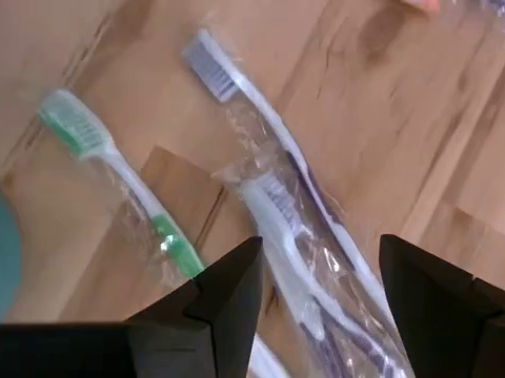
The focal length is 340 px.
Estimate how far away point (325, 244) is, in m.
0.160
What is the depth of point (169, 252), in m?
0.151
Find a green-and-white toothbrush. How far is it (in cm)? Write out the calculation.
Pixel: (76, 125)
Endpoints: (48, 95), (201, 261)
Size in pixels = sqrt((201 - 48)^2 + (261 - 95)^2) = 226 px
Real size: about 9.8 cm
Distance from the camera = focal length * real size / size in pixels = 340 * 9.8 / 226 = 14.7 cm
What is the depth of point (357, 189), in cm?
16.3
